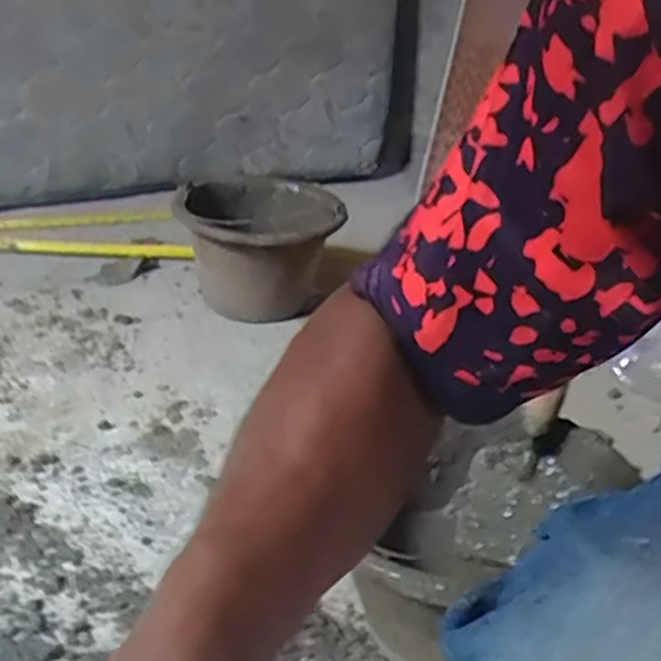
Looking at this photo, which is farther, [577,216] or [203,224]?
[203,224]

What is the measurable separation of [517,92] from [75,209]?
1.27 metres

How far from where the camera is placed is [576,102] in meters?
0.24

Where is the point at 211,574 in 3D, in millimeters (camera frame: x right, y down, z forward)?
(-37, 76, 237)

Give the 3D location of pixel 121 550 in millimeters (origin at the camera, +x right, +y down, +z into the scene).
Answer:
(-193, 203, 700)

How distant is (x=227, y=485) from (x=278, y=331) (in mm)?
811

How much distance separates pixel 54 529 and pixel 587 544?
0.59m

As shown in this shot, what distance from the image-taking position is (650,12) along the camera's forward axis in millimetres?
199

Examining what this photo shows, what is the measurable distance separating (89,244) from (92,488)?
1.999 feet

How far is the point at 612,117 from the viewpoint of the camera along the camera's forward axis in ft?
0.70

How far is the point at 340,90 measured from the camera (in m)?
1.73

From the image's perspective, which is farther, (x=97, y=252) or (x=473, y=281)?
(x=97, y=252)

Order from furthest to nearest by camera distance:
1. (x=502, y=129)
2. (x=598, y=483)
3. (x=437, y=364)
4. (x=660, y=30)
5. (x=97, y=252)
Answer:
1. (x=97, y=252)
2. (x=598, y=483)
3. (x=437, y=364)
4. (x=502, y=129)
5. (x=660, y=30)

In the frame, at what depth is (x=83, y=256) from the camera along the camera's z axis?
1.24 meters

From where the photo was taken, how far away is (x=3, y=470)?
0.78 meters

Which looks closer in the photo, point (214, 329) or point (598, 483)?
point (598, 483)

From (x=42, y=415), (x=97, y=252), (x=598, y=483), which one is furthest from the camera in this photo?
(x=97, y=252)

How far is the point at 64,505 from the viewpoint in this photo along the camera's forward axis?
74.7cm

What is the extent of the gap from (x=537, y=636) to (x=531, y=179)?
149 mm

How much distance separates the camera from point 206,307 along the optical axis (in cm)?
112.0

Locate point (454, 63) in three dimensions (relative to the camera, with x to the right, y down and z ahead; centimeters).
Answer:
(27.8, -59.8, 171.6)

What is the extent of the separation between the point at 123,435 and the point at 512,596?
0.67m

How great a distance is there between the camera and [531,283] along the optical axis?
270 mm
